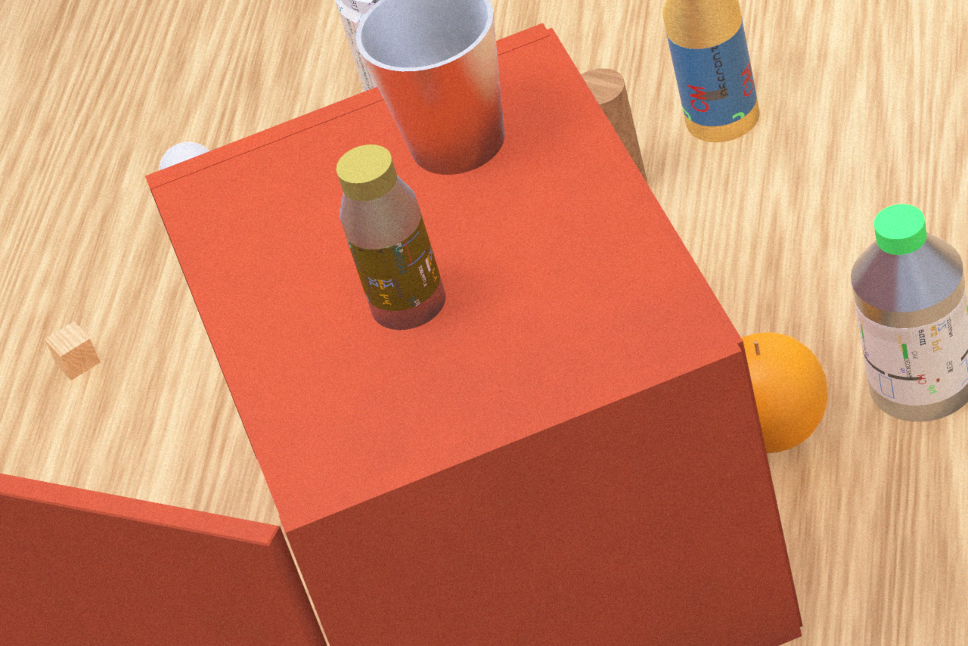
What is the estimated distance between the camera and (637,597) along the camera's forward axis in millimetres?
1601

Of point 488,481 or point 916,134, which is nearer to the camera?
point 488,481

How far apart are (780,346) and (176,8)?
0.693 m

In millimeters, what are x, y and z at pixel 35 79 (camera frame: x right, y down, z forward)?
(-345, -188, 2204)

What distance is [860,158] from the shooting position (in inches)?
76.61

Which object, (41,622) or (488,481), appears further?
(41,622)

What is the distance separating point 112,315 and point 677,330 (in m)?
0.591

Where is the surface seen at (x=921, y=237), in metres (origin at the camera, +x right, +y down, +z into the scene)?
(0.258, -0.050, 1.690)

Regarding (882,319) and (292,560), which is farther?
(882,319)

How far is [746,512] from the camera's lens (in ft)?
5.201

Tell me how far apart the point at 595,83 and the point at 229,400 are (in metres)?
0.323

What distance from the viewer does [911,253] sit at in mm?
1695

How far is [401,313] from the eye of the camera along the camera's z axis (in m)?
1.560

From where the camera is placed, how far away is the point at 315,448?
1.519 metres

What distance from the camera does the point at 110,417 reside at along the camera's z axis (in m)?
1.921

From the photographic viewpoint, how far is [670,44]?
6.386ft

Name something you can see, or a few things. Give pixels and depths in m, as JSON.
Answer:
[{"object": "cup", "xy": [442, 94], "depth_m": 1.599}, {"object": "bottle", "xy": [388, 240], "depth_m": 1.523}]

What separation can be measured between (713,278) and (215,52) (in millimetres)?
490
